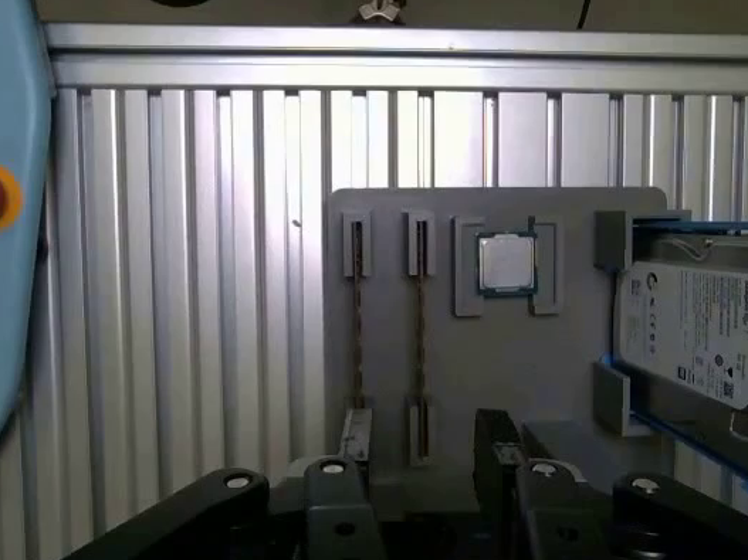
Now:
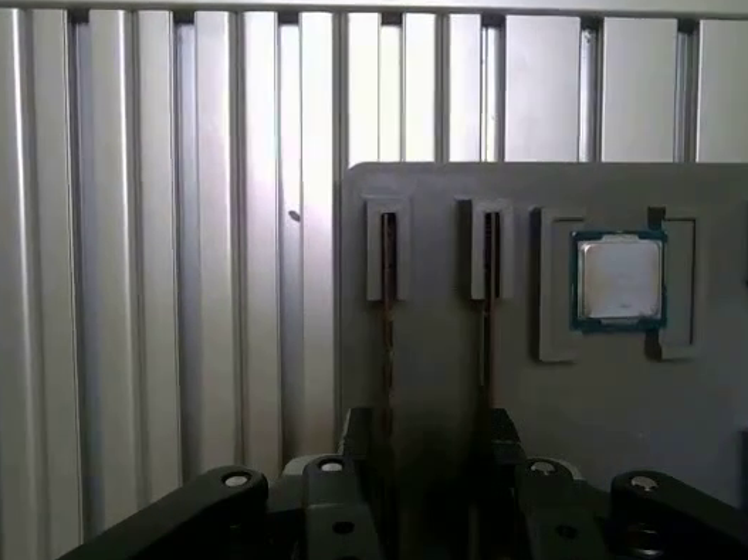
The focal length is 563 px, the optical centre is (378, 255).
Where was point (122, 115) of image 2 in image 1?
[183, 158]
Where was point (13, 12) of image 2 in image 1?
[112, 92]
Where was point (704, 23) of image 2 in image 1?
[565, 95]
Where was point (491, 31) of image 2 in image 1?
[426, 100]
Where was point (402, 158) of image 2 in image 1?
[367, 185]
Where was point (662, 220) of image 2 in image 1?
[533, 224]
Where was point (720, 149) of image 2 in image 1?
[576, 176]
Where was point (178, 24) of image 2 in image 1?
[219, 98]
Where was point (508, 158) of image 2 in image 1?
[436, 184]
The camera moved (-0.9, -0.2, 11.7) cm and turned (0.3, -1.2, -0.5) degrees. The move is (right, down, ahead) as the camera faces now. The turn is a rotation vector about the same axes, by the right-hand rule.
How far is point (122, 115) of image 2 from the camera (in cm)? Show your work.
In image 1: (183, 158)
Lens distortion: small
With the camera's turn undone = (183, 158) rotated by (-0.3, 1.2, 0.5) degrees = (197, 160)
Disparity in x = 197 - 122 = 75 px
Pixels from centre = 197 - 378 = -181 px
Depth = (focal length * move right - pixels from centre * move ahead) / disparity = (563 * (-0.9) - (-181) * 11.7) / 75 = (-506.7 - (-2117.7)) / 75 = 1611 / 75 = 21.5 cm
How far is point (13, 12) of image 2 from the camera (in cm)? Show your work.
In image 1: (112, 92)
Lens distortion: small
With the camera's turn undone = (112, 92) rotated by (-0.3, 1.2, 0.5) degrees = (128, 94)
Disparity in x = 128 - 13 = 115 px
Pixels from centre = 128 - 378 = -250 px
Depth = (focal length * move right - pixels from centre * move ahead) / disparity = (563 * (-0.9) - (-250) * 11.7) / 115 = (-506.7 - (-2925)) / 115 = 2418.3 / 115 = 21.0 cm
